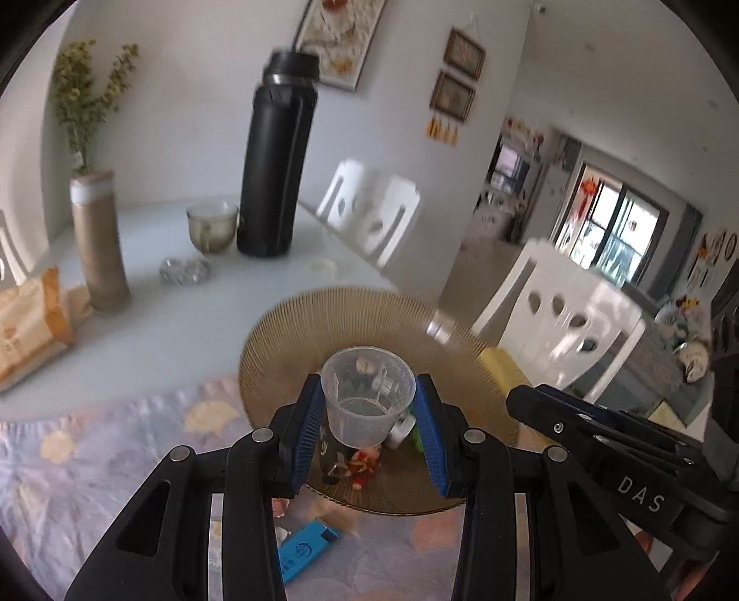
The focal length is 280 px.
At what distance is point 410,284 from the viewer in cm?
163.9

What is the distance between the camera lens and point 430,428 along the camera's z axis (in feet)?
0.29

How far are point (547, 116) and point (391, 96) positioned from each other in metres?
4.40

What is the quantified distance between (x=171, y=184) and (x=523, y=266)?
1.02 m

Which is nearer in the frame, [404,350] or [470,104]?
[404,350]

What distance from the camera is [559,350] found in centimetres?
54.4

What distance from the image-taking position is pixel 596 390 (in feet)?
1.48

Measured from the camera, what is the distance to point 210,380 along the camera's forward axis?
10.51 inches

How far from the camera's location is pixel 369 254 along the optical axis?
28.56 inches

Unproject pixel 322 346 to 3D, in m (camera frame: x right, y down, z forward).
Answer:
(-0.050, 0.043, 0.318)

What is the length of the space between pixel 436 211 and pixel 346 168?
0.72 m

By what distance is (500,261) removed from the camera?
12.140 feet

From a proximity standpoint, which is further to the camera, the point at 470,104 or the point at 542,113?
the point at 542,113

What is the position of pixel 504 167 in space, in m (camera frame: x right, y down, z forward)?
(2.055, -2.116, 3.502)

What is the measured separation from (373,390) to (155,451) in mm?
217

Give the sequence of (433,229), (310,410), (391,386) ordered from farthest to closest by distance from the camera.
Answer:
(433,229) → (391,386) → (310,410)

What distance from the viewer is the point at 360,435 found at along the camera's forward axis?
130mm
